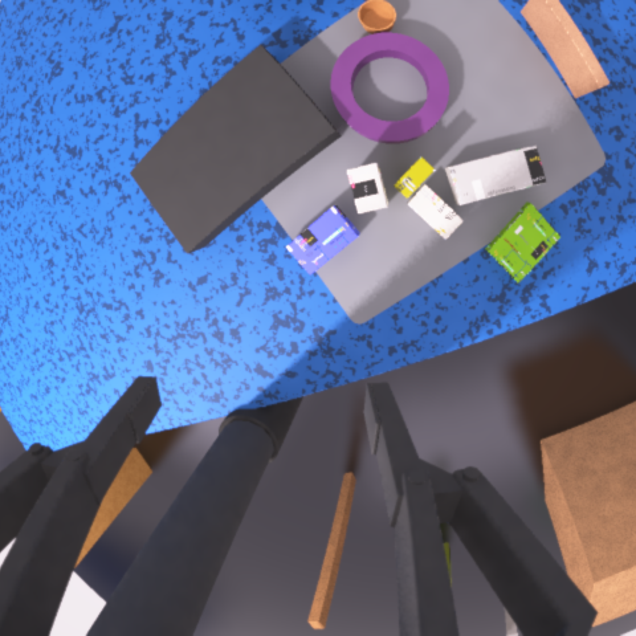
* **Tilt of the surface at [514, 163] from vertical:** 90°
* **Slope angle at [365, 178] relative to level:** 0°
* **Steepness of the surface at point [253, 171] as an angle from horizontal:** 0°
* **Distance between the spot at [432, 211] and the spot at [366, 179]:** 3 inches
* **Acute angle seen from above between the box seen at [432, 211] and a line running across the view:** 40°
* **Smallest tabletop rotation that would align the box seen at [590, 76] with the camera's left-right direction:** 59°
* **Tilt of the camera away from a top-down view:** 23°
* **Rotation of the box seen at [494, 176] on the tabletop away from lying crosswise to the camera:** 19°
